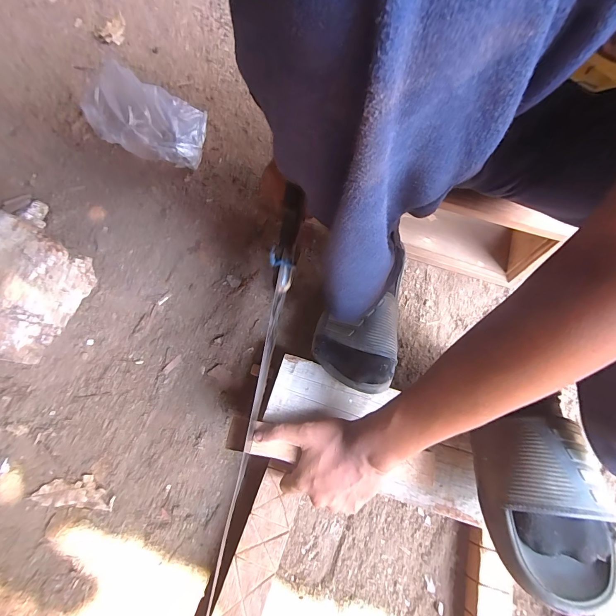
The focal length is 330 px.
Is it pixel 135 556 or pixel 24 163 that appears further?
pixel 24 163

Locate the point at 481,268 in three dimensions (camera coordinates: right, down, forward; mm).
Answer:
(289, -66, 552)

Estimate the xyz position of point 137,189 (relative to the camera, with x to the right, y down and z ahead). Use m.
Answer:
(-0.328, -0.228, 0.637)

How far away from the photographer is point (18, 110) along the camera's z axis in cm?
72.3

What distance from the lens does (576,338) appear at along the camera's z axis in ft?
0.548

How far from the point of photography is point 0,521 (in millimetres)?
402

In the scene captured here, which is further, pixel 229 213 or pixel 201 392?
pixel 229 213

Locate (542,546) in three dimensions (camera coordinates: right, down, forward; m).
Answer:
(0.186, 0.190, 0.264)

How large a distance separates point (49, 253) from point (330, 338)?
0.285m

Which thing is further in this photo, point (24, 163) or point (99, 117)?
point (24, 163)

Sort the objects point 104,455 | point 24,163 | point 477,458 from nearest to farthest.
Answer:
point 477,458 → point 104,455 → point 24,163

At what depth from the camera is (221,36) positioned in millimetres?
826

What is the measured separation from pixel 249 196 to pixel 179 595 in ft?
1.977

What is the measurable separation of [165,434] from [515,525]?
0.408 metres

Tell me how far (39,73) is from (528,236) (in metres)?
1.081

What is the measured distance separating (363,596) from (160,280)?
52.0 centimetres

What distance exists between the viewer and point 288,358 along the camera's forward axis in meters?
0.401

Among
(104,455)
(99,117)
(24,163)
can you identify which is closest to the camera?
(104,455)

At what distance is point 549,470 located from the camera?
0.927 feet

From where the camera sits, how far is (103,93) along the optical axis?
0.585 m

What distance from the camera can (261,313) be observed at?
0.527 meters

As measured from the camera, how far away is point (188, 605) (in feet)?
1.273

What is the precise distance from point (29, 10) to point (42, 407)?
1.073 meters
